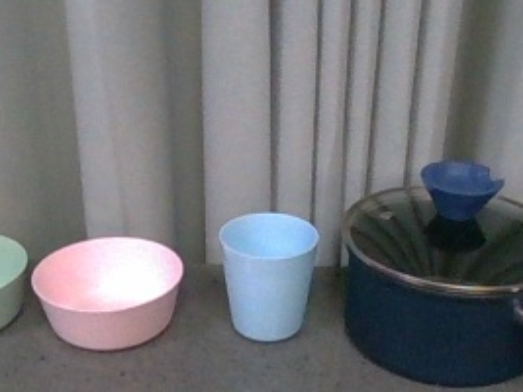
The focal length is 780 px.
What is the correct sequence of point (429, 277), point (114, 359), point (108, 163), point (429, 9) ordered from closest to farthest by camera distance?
point (429, 277)
point (114, 359)
point (429, 9)
point (108, 163)

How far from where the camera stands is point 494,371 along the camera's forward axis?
0.56 metres

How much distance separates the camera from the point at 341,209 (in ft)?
2.31

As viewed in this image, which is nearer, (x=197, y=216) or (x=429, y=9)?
(x=429, y=9)

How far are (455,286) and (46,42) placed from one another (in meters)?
0.40

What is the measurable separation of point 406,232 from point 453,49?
160 millimetres

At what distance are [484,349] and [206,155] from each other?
0.970 ft

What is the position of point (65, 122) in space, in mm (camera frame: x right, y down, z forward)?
(-173, -63, 700)

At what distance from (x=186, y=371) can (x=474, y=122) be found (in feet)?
1.12

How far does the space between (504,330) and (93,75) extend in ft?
1.24

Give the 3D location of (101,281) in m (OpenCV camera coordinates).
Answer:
(-0.136, 0.073, 0.660)

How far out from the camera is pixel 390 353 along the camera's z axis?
0.57m

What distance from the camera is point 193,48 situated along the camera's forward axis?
0.68m

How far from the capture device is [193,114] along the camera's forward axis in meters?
0.70

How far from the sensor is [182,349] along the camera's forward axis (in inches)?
23.60

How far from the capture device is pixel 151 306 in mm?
590

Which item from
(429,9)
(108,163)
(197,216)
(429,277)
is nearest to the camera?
(429,277)

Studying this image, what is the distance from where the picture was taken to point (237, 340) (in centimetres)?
61.2

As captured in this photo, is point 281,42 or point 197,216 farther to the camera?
point 197,216

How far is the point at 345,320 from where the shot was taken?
62.3cm

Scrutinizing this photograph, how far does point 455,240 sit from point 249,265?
15.5cm

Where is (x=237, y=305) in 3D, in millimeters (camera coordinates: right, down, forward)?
(-18, 86, 606)
